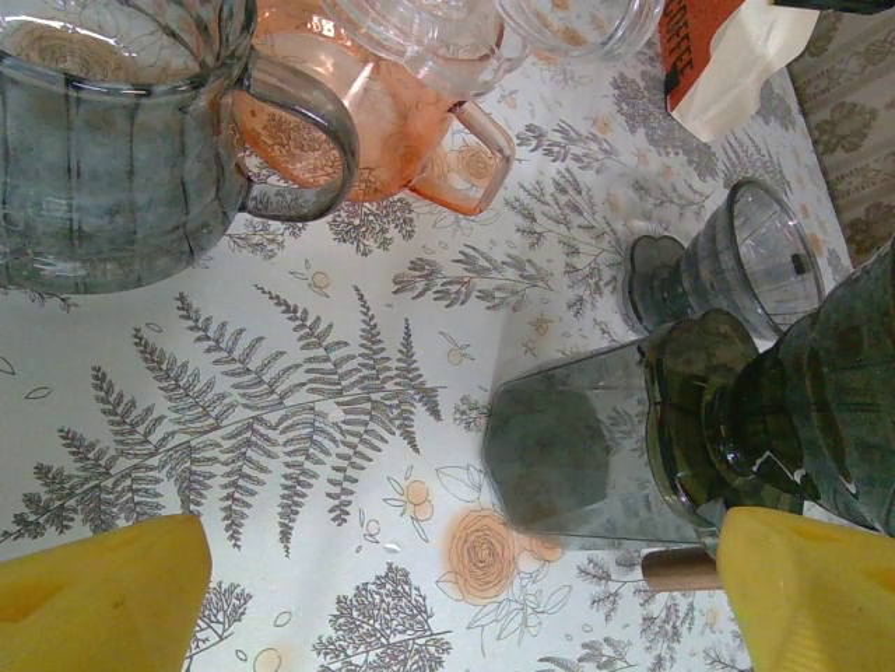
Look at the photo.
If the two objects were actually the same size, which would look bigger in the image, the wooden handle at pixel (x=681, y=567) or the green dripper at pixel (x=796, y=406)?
the green dripper
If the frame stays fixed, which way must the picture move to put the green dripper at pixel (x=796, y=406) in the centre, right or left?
left
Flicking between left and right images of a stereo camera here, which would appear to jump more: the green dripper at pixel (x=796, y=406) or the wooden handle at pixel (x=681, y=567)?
the green dripper
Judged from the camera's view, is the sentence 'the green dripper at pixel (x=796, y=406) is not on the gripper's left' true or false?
true
